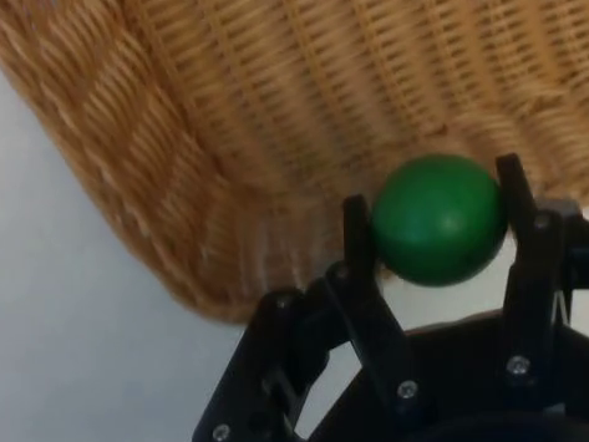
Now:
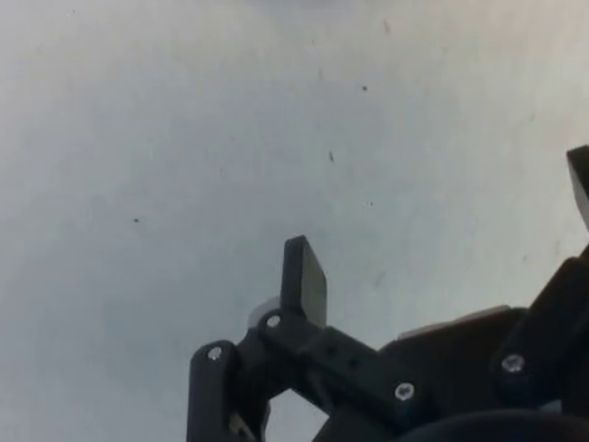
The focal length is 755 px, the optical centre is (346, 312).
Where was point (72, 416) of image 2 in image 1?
out of view
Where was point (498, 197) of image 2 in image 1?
hidden
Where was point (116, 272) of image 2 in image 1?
out of view
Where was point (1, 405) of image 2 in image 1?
out of view
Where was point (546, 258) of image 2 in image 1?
out of view
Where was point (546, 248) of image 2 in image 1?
out of view
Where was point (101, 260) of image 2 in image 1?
out of view
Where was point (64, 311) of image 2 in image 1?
out of view
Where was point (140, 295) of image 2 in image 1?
out of view
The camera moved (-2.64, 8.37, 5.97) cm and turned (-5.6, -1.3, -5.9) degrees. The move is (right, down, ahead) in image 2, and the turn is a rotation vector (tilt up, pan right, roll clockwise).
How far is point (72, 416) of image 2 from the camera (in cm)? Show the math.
Same point in image 1: out of view, so can't triangulate
Estimated depth ≈ 52.4 cm
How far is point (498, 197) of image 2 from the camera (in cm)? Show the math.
Same point in image 1: hidden, so can't triangulate
Estimated depth ≈ 39.3 cm
